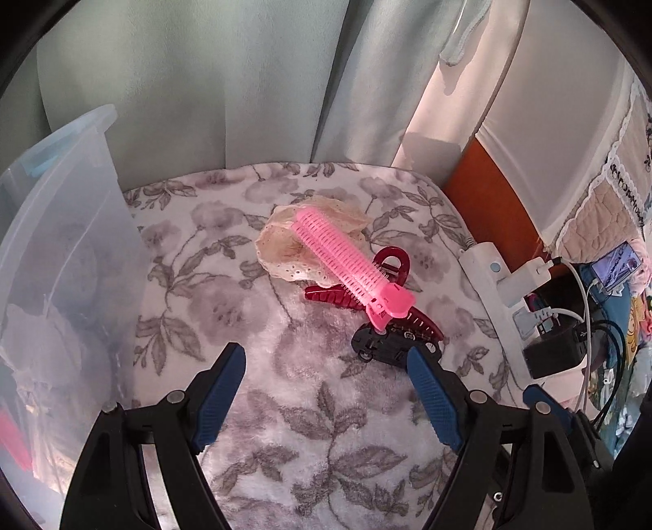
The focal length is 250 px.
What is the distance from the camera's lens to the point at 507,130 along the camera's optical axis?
203 millimetres

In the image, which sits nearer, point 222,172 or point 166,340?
point 166,340

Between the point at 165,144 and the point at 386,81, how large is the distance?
10.26 inches

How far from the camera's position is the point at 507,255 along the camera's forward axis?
0.25 meters

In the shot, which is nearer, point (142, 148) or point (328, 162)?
point (142, 148)

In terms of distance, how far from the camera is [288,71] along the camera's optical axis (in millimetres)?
172

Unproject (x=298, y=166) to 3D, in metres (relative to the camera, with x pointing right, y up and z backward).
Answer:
(-0.034, 0.145, -0.297)

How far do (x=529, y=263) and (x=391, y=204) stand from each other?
184mm

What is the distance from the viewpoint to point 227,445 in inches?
5.77

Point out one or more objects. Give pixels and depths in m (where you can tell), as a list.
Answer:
- hair roller [351,261]: 0.172 m
- lace cloth [281,249]
- power strip [489,298]: 0.234 m
- container [69,253]
- toy car [391,347]: 0.186 m

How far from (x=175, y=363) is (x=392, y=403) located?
0.18m

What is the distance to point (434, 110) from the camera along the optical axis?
271 mm

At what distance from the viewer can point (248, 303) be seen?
0.685ft

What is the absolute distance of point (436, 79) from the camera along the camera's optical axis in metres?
0.23

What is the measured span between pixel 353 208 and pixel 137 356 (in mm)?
243

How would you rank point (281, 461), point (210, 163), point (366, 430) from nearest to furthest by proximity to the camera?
point (281, 461)
point (366, 430)
point (210, 163)

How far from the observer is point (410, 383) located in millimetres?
191

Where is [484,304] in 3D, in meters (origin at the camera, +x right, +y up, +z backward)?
(0.181, -0.028, -0.241)
